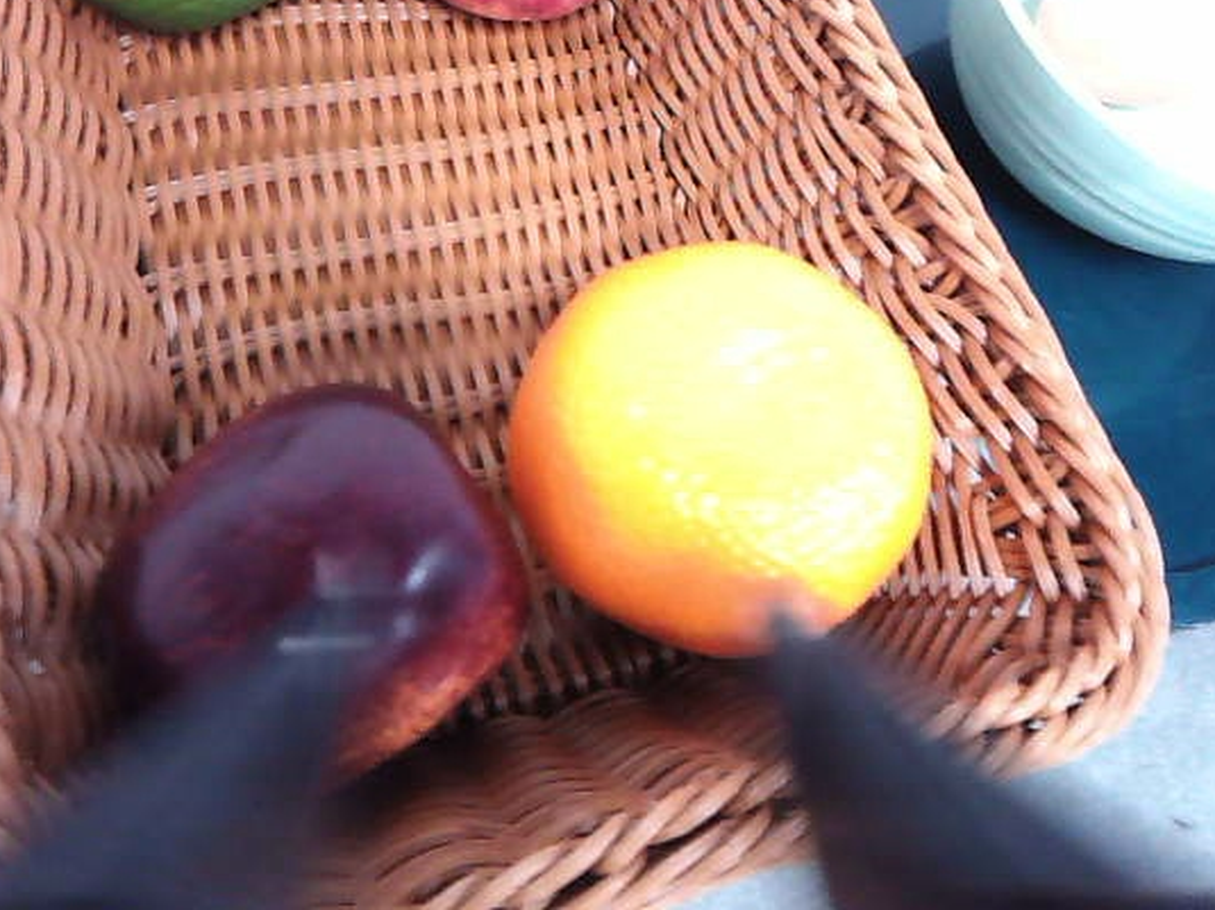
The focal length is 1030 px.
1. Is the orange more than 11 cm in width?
No
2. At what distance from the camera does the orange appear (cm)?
16.9 cm
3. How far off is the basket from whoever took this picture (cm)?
23.0 cm
